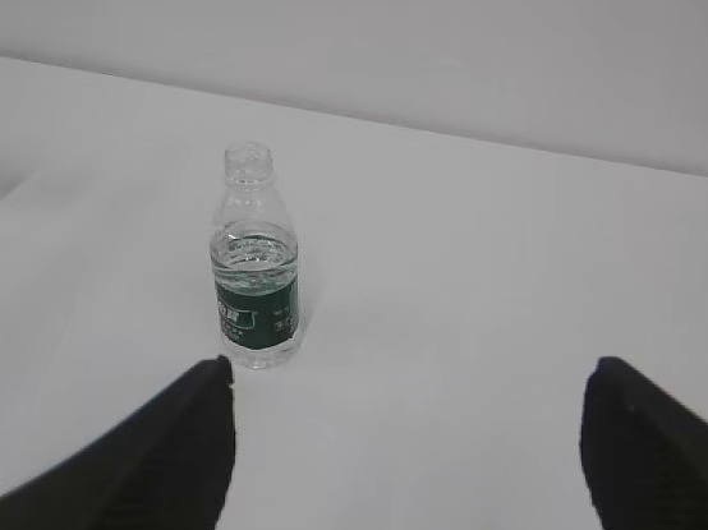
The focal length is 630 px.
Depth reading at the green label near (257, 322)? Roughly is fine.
44 cm
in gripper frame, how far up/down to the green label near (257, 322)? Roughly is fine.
16 cm down
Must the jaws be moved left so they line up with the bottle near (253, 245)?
yes
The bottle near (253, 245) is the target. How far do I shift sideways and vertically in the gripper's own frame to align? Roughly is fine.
10 cm to the left; 10 cm down
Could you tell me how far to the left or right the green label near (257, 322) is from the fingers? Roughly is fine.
10 cm to the left
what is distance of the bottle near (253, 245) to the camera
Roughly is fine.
42 cm
